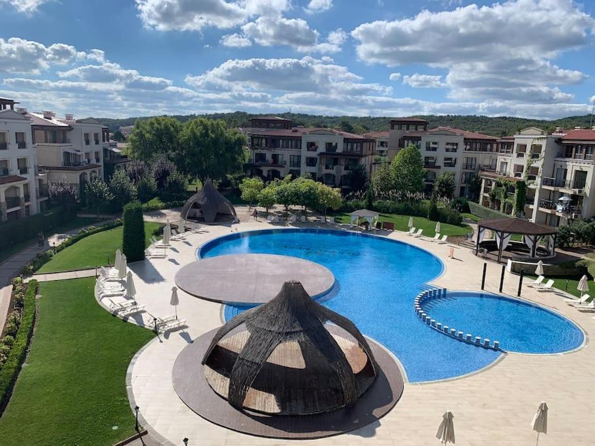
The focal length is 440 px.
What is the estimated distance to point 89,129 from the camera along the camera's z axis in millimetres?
52969

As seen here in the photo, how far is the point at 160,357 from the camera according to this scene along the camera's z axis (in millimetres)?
17234

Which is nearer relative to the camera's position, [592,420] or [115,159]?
[592,420]

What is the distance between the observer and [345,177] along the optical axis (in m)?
58.7

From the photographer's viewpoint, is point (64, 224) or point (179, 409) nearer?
point (179, 409)

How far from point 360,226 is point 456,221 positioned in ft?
35.3

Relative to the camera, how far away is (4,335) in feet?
59.1

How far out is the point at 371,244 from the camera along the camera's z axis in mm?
38781

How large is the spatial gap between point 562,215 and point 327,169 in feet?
96.0

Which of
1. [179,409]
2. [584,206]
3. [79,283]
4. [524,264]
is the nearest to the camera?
[179,409]

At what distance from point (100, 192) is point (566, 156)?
152ft

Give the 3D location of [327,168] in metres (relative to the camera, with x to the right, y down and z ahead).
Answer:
(4.15, -7.57, 60.31)

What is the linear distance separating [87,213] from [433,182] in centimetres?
4430

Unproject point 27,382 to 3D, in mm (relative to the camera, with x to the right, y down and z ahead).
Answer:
(-9337, 5503, 15086)

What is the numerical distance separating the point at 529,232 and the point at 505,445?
22.4 m

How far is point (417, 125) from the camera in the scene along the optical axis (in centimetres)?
6988

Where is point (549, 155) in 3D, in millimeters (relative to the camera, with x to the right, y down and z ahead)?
(25625, -6838, 44406)

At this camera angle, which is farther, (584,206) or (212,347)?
(584,206)

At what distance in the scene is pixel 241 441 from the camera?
12.7 m

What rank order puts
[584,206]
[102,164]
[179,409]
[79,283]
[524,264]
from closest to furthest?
[179,409] < [79,283] < [524,264] < [584,206] < [102,164]

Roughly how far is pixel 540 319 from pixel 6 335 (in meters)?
25.8

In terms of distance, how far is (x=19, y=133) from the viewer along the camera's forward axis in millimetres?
40125

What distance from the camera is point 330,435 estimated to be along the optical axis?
13.0 meters
